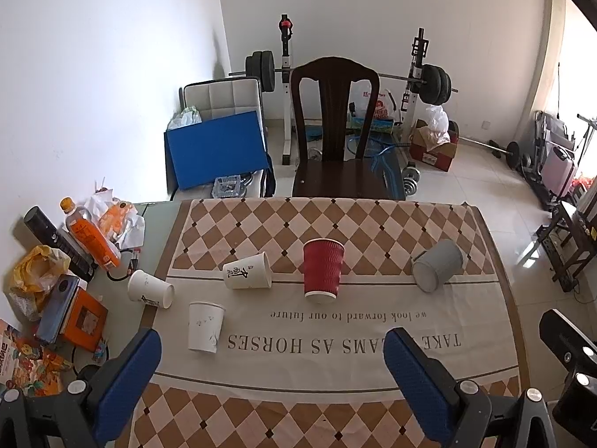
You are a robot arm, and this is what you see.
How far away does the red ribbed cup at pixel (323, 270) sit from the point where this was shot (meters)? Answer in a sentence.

The depth of the red ribbed cup at pixel (323, 270) is 0.506 m.

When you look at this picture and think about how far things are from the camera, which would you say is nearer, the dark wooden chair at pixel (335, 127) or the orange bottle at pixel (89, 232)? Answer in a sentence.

Of the dark wooden chair at pixel (335, 127) and the orange bottle at pixel (89, 232), the camera is closer to the orange bottle.

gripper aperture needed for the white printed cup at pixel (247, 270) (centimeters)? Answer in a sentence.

The breadth of the white printed cup at pixel (247, 270) is about 6.2 cm.

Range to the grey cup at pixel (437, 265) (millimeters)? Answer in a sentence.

The grey cup at pixel (437, 265) has a depth from the camera of 475 mm.

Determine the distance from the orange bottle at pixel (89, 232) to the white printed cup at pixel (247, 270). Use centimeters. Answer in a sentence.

The segment joining the orange bottle at pixel (89, 232) and the white printed cup at pixel (247, 270) has a length of 37.3 cm.

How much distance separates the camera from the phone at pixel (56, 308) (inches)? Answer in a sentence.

Looking through the camera, the phone at pixel (56, 308) is about 16.7 in away.

